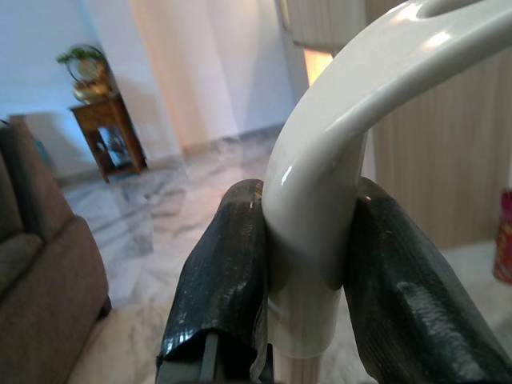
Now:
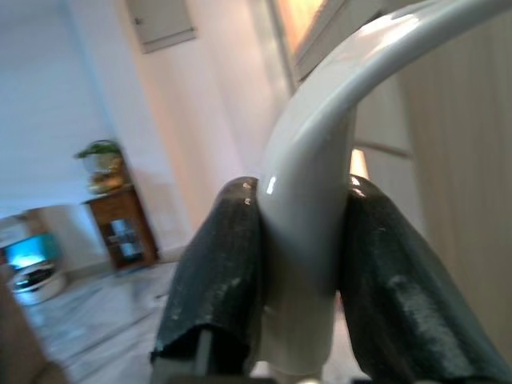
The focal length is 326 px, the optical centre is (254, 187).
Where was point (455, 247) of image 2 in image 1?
[392, 129]
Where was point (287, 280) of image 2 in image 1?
on the gripper
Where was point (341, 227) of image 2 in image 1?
on the gripper
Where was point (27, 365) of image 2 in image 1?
[51, 213]
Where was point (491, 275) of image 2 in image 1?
[416, 153]
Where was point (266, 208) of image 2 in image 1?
moved
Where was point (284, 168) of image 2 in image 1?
moved
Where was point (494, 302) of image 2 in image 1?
[416, 175]
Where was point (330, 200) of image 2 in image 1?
on the gripper
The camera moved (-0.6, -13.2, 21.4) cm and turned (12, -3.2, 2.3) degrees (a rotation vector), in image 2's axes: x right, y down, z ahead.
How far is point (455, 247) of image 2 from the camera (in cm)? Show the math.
Same point in image 1: (392, 129)
Lens distortion: small
With the camera's turn undone = (392, 129) rotated by (-12, 3.2, -2.3) degrees = (410, 191)
Parallax in y = 191 - 247 = -56 px
Pixels from centre = 191 - 187 = 4 px
Depth = (focal length × move down - pixels from centre × move ahead) / parallax = (326 × (-13.2) - 4 × 21.4) / (-56) = (-4303.2 - 85.6) / (-56) = -4388.8 / (-56) = 78.4 cm
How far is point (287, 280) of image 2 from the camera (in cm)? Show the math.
Same point in image 1: it moves with the camera, so can't triangulate
Depth by eye ≈ 7.6 cm
